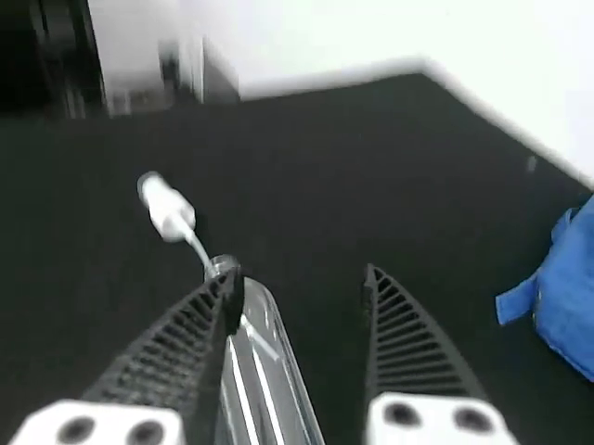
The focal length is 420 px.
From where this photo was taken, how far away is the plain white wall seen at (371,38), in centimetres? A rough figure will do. 60 centimetres.
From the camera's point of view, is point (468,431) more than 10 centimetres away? No.
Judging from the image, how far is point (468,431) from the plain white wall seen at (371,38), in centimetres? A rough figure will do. 61 centimetres.
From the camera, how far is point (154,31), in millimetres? 1478 millimetres.
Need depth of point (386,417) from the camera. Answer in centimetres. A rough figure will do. 8 centimetres.
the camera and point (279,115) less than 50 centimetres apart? Yes.
